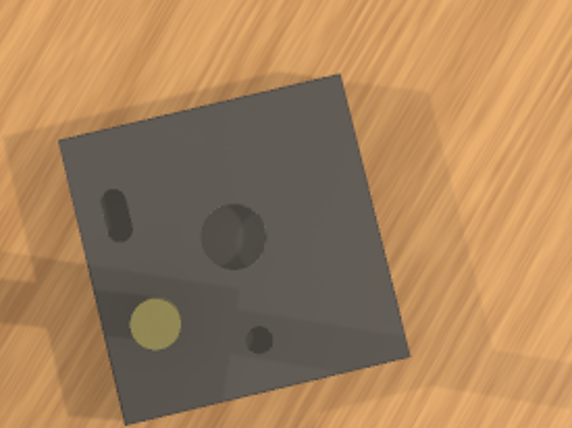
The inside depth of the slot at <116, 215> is 0.4 cm.
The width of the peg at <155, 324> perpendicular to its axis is 1.0 cm.
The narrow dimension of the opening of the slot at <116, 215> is 0.6 cm.
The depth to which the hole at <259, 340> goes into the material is 0.4 cm.
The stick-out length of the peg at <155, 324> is 3.8 cm.
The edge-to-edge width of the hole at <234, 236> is 1.5 cm.
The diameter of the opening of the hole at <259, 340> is 0.6 cm.
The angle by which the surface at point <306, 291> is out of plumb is 90°.
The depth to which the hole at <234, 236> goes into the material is 0.4 cm.
